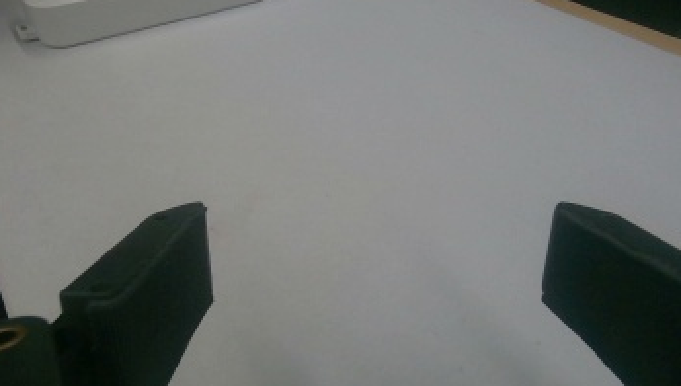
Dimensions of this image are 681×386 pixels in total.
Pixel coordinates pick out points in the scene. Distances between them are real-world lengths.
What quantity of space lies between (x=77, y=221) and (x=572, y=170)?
0.272m

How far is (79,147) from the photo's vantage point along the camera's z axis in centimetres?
23.8

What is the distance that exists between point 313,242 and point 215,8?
0.285 metres

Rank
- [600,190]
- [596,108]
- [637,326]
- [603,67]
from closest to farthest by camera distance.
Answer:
[637,326] → [600,190] → [596,108] → [603,67]

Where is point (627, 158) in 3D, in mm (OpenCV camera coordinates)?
(178, -21, 268)

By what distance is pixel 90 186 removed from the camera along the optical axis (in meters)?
0.216

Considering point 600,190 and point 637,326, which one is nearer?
point 637,326

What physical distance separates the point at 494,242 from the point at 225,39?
26.6 cm

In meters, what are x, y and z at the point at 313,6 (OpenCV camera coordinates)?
(-0.027, -0.181, 0.412)

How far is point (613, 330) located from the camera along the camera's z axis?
8.1cm

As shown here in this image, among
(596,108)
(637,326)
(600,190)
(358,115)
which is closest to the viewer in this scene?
(637,326)

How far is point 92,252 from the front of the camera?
7.39 inches

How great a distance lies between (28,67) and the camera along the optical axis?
0.296 metres

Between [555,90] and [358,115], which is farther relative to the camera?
[555,90]

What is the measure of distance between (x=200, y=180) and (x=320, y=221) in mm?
70

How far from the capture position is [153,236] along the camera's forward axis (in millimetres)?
78

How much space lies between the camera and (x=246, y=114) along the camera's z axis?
0.273m

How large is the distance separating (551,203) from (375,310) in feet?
0.402

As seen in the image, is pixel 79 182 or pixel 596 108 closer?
pixel 79 182

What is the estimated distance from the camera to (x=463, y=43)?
372 millimetres

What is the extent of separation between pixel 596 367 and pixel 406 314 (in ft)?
0.246

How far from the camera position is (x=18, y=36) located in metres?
0.324

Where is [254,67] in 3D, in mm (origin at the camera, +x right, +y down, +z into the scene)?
(-65, -95, 319)
